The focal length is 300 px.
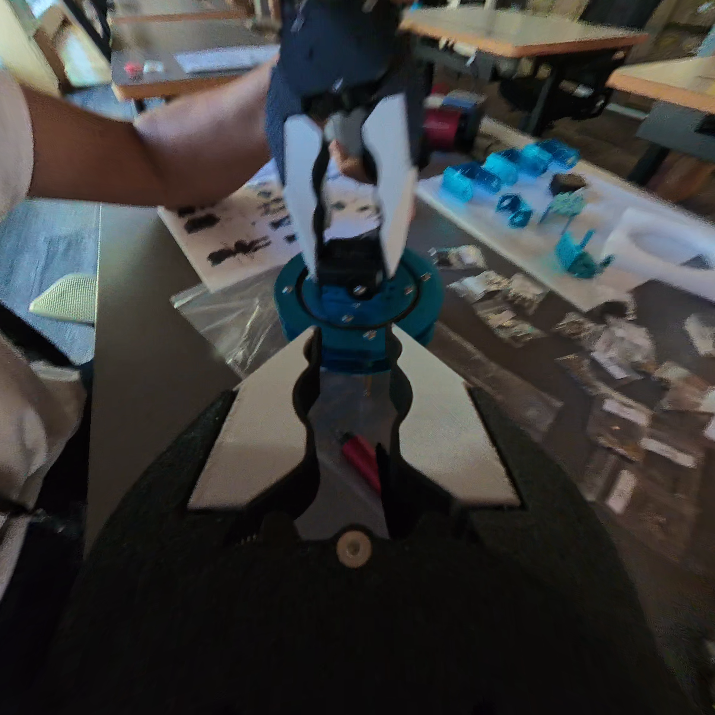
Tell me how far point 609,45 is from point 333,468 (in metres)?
2.065

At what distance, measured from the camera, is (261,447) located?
0.245 feet

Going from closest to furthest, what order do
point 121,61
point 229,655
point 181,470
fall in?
point 229,655, point 181,470, point 121,61

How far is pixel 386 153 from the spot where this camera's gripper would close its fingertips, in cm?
11.1

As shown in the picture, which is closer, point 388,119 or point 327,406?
point 388,119

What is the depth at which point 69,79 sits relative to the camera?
11.092 feet

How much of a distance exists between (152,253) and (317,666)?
1.425 feet

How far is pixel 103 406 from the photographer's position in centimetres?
24.1

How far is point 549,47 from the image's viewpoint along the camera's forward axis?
1175 millimetres

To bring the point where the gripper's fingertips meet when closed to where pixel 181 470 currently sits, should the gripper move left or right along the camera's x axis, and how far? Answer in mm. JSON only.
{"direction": "left", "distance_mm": 40}

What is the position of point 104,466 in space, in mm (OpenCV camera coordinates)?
(-179, 78, 213)

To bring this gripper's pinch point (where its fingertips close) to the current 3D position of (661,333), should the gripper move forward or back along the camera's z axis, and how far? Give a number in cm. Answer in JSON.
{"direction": "forward", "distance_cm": 13.8}

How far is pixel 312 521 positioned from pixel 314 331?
0.134 m

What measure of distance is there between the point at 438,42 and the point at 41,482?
2.307 m

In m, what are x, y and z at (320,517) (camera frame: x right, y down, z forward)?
(-0.024, 0.103, 0.193)

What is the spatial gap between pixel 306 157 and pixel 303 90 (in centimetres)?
3.5

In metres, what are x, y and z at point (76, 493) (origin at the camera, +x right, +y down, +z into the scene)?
(-0.280, 0.136, 0.299)

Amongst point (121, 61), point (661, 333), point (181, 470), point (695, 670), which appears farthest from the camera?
point (121, 61)

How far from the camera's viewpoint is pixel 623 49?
138.8 cm

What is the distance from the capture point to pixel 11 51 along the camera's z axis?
2.928 meters

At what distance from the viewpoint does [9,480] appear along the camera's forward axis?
251mm

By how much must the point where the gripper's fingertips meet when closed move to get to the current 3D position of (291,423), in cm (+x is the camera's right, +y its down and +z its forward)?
(-1.7, 3.3, -7.1)

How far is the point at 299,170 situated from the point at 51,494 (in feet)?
1.210

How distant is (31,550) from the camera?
247mm

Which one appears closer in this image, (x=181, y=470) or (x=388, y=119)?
(x=181, y=470)

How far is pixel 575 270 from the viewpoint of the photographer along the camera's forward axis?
336mm

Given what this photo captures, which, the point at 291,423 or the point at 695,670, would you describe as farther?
the point at 695,670
